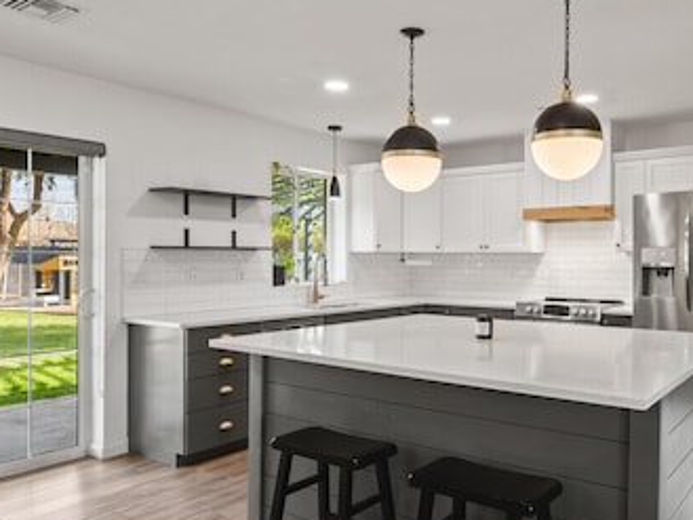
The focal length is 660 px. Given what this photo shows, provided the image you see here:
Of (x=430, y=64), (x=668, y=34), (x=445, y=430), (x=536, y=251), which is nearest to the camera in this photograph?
(x=445, y=430)

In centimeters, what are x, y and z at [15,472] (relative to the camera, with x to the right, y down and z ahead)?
(-194, 128, 432)

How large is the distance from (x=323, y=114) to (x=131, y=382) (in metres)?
2.48

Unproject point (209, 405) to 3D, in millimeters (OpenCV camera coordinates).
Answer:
(-854, 940, 4453)

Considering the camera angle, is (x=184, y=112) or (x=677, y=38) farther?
(x=184, y=112)

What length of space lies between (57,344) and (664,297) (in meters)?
4.18

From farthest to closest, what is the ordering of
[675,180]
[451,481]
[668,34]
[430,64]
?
1. [675,180]
2. [430,64]
3. [668,34]
4. [451,481]

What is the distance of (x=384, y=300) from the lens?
647 centimetres

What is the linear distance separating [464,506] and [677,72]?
3151 millimetres

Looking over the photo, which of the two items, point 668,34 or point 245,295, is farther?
point 245,295

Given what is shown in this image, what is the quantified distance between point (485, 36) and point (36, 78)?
2.74 meters

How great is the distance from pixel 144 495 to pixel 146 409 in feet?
2.85

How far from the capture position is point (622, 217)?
521 centimetres

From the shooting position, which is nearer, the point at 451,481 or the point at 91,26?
the point at 451,481

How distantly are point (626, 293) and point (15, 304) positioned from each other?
462cm

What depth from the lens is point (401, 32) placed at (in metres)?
3.41

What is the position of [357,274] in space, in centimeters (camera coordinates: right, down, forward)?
(14, 15, 667)

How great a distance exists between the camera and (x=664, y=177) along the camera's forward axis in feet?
15.9

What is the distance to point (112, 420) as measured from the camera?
465cm

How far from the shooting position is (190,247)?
5018 millimetres

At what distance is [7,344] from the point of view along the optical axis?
4.38 meters

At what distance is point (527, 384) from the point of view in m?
1.98

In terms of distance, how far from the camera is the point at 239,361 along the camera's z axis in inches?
182
